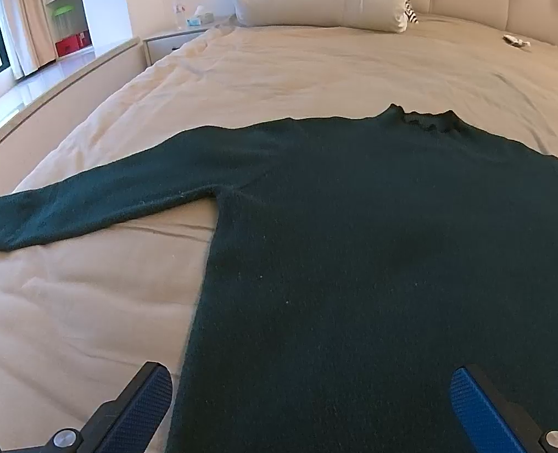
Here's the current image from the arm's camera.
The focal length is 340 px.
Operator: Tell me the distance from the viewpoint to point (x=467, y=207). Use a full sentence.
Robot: Point (x=467, y=207) is at a depth of 349 millimeters.
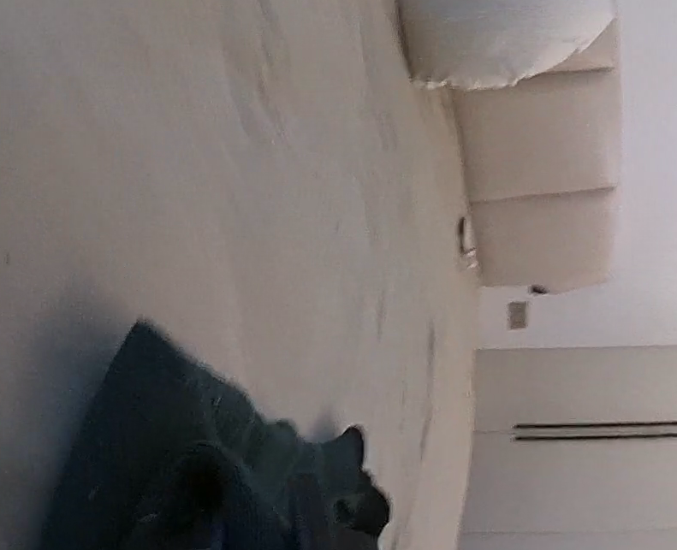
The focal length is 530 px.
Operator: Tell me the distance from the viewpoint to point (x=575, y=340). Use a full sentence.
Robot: Point (x=575, y=340) is at a depth of 2746 millimeters.
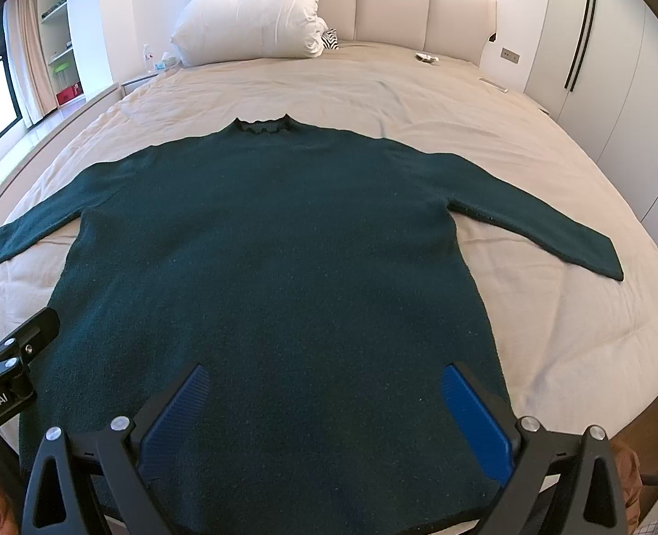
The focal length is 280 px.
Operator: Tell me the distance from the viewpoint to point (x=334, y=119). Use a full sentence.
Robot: Point (x=334, y=119) is at a depth of 532 millimeters.
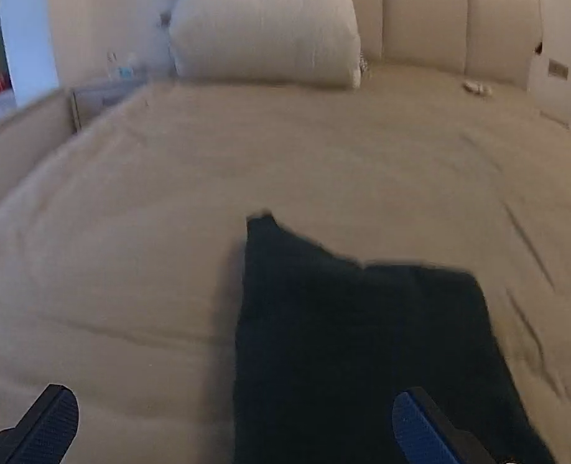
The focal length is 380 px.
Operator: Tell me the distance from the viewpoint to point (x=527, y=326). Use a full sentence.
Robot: Point (x=527, y=326) is at a depth of 332 millimeters.
